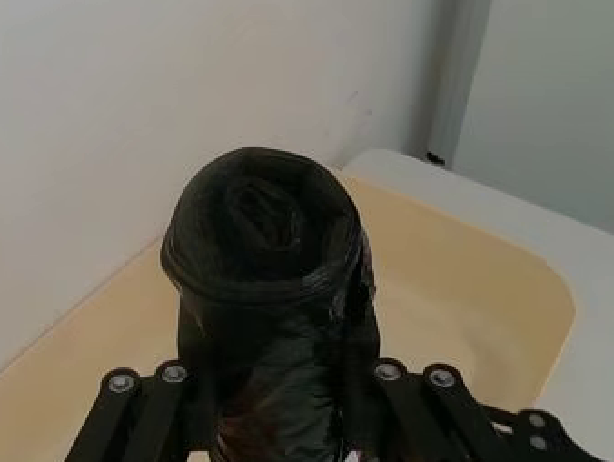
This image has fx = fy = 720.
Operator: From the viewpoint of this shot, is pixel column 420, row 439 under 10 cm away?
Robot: no
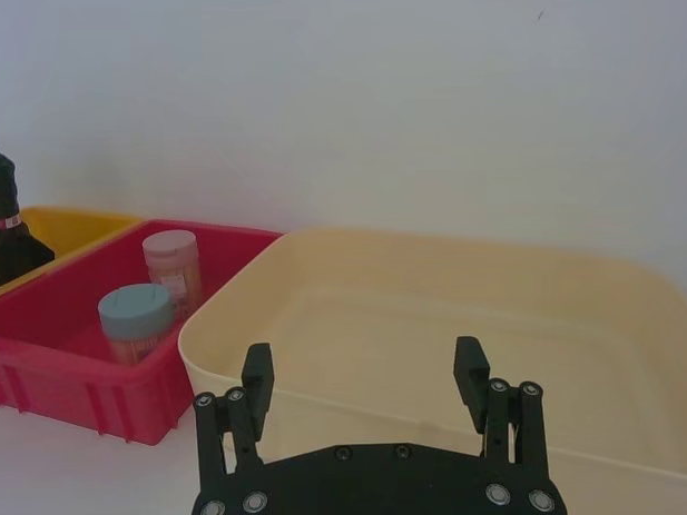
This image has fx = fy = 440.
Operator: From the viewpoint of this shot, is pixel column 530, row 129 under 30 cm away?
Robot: no
